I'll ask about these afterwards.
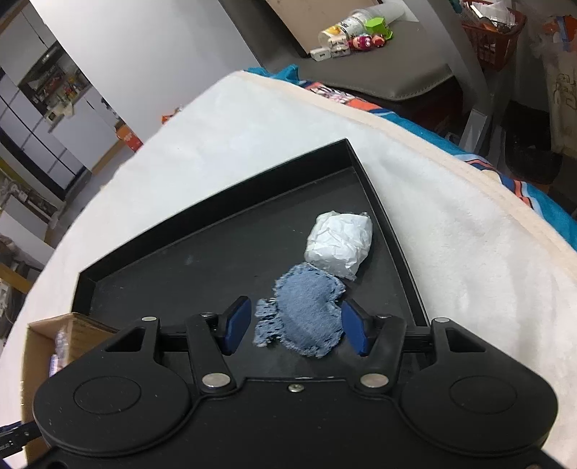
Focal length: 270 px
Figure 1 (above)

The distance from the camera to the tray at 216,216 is 24.2 centimetres.
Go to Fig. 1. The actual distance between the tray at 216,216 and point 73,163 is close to 296.5 centimetres.
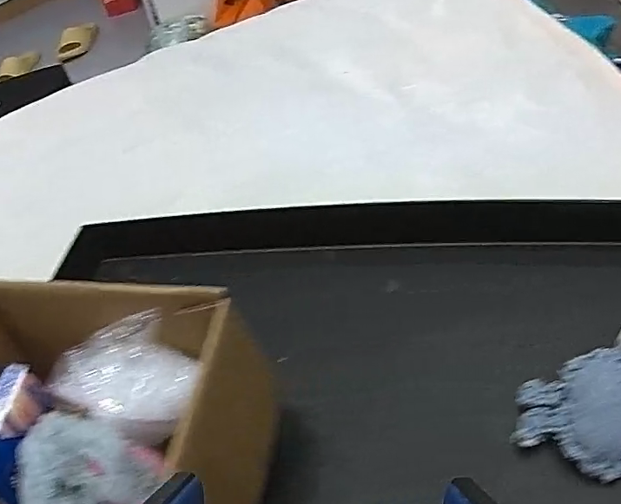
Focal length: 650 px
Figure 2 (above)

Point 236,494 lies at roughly 23.3 centimetres from the camera.
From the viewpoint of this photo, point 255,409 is 25.5 centimetres away.
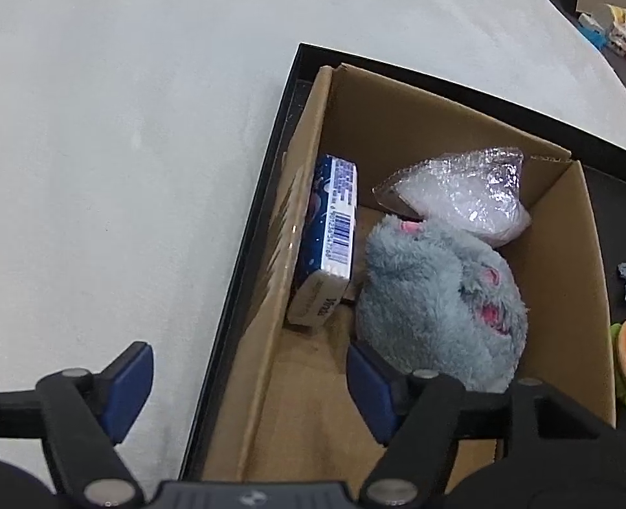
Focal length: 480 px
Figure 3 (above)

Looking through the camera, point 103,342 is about 21.6 centimetres away.
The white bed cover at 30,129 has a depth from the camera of 27.2 centimetres.
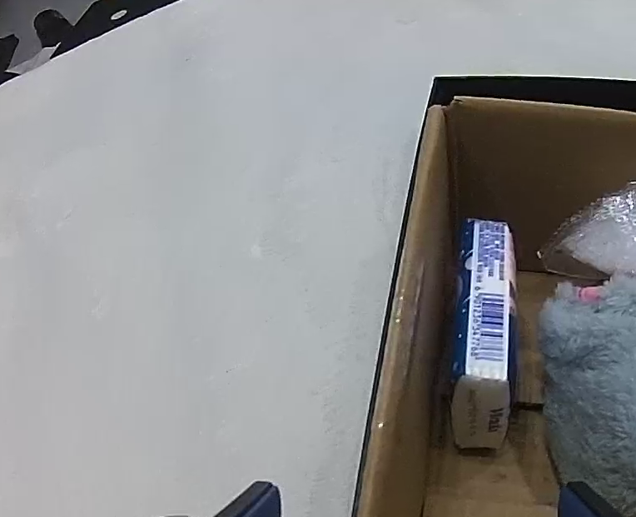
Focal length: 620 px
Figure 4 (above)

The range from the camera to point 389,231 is 30.0 centimetres.
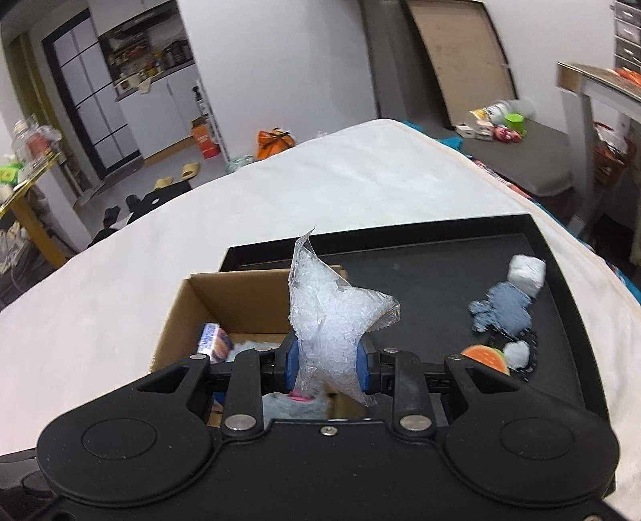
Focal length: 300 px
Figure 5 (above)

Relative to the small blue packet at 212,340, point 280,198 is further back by 25.1 centimetres.
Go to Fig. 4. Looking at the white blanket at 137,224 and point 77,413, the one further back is the white blanket at 137,224.
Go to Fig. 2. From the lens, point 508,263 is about 33.6 centimetres away.
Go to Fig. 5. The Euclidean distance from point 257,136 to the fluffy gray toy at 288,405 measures 136.7 centimetres.
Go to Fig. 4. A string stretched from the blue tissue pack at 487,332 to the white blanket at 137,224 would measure 23.9 centimetres.
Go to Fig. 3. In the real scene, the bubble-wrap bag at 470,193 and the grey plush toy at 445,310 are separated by 6.2 centimetres, point to point.
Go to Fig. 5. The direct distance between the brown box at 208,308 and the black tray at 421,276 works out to 21.6 centimetres.
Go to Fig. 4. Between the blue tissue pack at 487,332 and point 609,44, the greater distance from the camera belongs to point 609,44.
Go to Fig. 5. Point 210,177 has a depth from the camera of 154.3 centimetres.
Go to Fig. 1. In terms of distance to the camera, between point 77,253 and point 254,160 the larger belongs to point 77,253.
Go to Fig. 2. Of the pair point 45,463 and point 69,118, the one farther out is point 69,118.
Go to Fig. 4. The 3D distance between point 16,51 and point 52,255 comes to 169.6 centimetres.
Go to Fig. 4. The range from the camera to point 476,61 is 37.6 centimetres.
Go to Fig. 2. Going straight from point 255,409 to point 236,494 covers 3.6 centimetres.
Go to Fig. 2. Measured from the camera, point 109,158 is 52.0 centimetres away.
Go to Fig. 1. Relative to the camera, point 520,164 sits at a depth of 35.6 centimetres.
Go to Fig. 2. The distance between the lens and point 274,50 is 58.1 centimetres.
